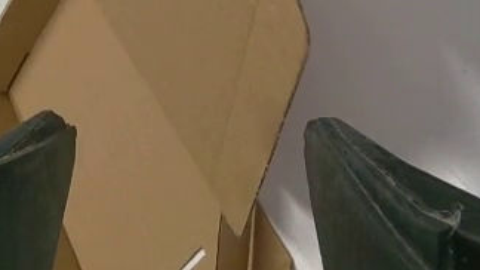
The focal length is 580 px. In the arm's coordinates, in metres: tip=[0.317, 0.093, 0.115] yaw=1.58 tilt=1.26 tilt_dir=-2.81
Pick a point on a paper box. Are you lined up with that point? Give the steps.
Paper box: pixel (83, 49)
Where the gripper would land, going straight down: (382, 152)
Gap right in the picture ~ -0.201 m
Gap up in the picture ~ 0.078 m
Picture right, in the arm's axes = (cos(yaw), sin(yaw)) = (cos(1.58), sin(1.58)) = (-0.009, 1.000)
Picture up, in the arm's axes = (-sin(yaw), cos(yaw)) = (-1.000, -0.009)
Move = gap right * picture right + gap up * picture up = -0.201 * (-0.009, 1.000) + 0.078 * (-1.000, -0.009) = (-0.076, -0.202) m
New position = tip + move = (0.317, 0.093) + (-0.076, -0.202) = (0.241, -0.109) m
Distance to move = sqrt((-0.076)**2 + (-0.202)**2) = 0.216 m
Lined up (within 0.02 m)? 0.216 >= 0.02, so no
